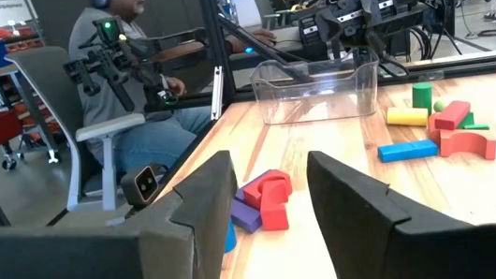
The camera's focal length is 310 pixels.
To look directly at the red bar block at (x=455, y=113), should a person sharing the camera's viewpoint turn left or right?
right
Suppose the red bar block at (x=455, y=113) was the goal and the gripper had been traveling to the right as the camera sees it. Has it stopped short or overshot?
stopped short
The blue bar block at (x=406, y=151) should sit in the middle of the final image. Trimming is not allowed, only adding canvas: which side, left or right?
right
